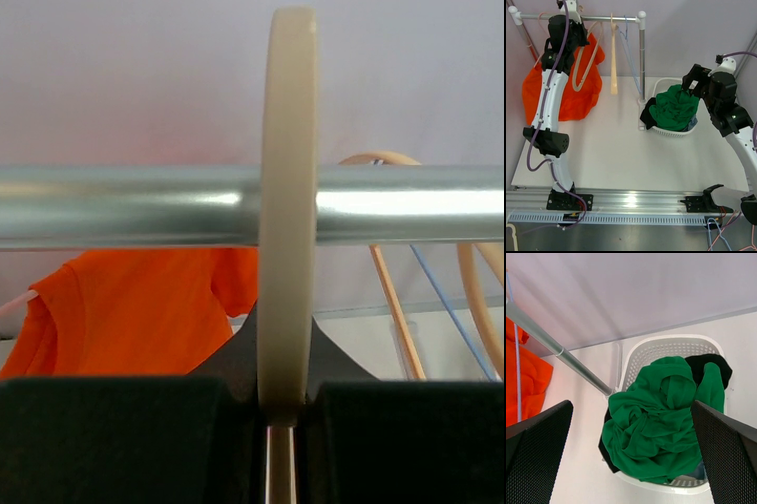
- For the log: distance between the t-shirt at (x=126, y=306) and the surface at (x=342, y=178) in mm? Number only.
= 234
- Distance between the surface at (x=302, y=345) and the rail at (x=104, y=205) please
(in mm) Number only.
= 49
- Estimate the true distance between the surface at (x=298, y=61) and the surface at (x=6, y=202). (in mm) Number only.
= 63
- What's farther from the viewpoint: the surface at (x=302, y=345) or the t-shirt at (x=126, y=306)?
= t-shirt at (x=126, y=306)
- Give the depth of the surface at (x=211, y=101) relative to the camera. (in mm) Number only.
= 332
